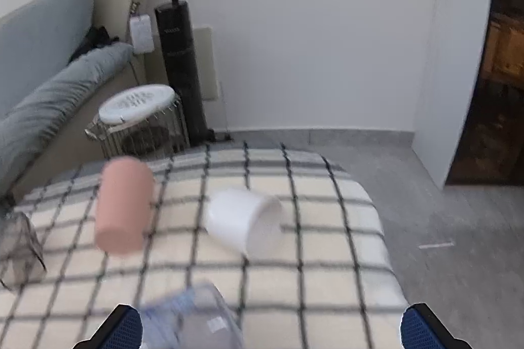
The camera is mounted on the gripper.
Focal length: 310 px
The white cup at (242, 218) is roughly 3.4 in across.
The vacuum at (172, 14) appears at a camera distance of 31.6 in.
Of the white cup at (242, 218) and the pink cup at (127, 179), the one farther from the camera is the pink cup.
